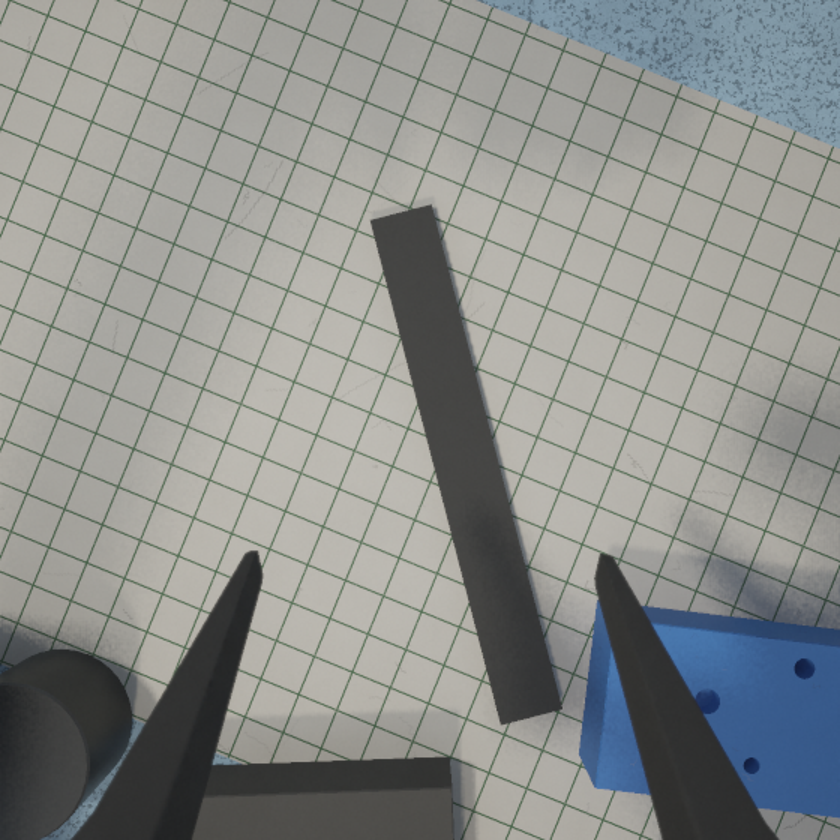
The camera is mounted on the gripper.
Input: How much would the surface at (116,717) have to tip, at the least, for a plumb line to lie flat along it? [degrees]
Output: 0°
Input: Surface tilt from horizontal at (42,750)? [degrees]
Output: 0°
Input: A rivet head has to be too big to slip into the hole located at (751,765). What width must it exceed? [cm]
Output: 0.6 cm
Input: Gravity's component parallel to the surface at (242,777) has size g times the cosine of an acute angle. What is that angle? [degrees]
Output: 0°
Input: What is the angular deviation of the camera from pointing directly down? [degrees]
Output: 0°
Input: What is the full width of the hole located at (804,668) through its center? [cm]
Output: 0.8 cm
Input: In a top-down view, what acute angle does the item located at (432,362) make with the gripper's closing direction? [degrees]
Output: 75°
